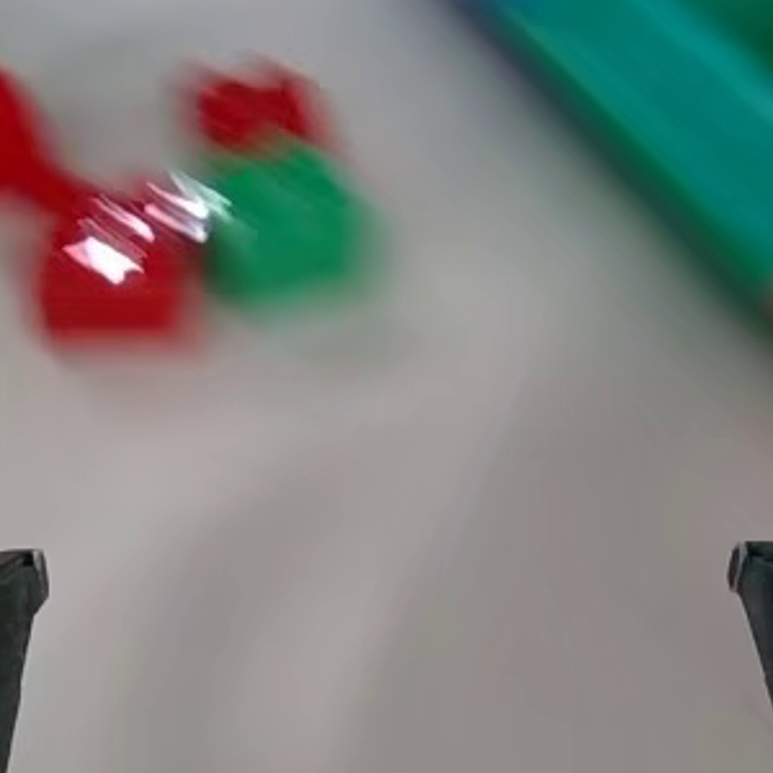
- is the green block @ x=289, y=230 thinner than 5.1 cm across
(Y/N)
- Y
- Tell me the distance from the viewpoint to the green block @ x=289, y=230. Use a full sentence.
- In this image, the depth of the green block @ x=289, y=230 is roughly 22.1 cm.
